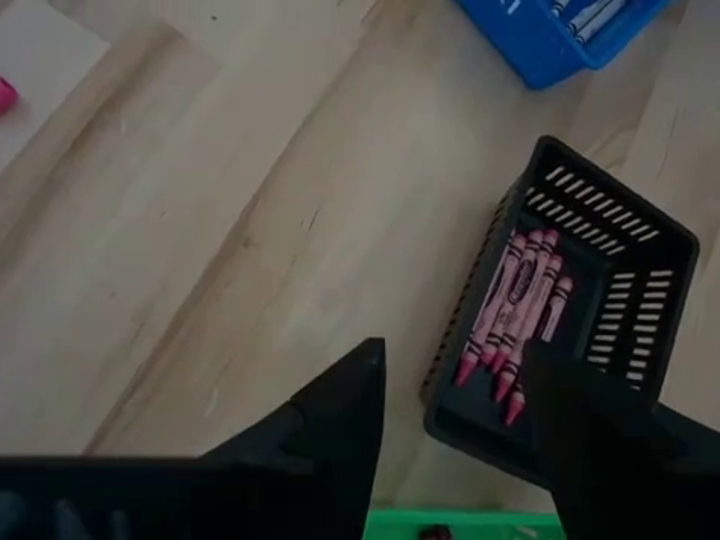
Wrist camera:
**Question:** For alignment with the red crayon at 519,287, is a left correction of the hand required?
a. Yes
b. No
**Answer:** b.

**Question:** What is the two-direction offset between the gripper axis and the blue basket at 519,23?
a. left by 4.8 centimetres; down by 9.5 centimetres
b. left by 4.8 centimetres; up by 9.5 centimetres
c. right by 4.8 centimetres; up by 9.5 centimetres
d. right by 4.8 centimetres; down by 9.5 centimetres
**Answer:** c.

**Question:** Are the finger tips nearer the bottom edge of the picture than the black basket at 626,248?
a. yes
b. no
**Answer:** a.

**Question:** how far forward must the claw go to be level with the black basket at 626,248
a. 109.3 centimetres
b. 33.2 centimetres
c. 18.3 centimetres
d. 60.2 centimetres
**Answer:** c.

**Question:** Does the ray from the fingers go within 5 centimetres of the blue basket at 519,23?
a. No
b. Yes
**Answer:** a.

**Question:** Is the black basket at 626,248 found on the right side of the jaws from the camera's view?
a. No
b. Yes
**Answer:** b.

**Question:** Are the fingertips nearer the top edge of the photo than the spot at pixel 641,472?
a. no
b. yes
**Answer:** b.

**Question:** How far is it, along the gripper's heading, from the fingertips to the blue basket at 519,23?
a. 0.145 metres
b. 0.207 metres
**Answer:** b.

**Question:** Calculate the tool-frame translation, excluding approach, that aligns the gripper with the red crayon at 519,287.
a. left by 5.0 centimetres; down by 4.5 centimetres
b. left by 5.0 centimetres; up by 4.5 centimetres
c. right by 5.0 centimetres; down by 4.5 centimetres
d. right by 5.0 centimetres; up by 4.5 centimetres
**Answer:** c.

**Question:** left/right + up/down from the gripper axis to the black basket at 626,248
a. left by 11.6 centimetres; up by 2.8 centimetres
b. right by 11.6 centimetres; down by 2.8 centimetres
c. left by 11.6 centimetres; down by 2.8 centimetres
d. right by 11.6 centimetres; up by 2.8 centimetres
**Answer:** b.

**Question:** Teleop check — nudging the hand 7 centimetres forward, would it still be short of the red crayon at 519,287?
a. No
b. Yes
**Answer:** b.

